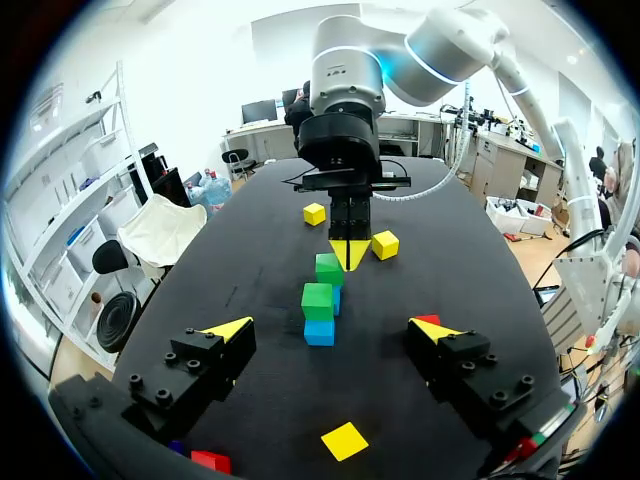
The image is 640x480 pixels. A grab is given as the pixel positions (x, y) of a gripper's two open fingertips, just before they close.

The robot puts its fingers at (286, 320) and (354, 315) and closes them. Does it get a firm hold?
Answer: Yes

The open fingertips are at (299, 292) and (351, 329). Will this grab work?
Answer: Yes

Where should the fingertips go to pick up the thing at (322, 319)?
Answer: [[297, 316], [343, 316]]

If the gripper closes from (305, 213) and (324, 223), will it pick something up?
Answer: Yes

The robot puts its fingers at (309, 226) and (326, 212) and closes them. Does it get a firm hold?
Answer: Yes

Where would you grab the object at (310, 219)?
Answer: [[302, 225], [327, 212]]

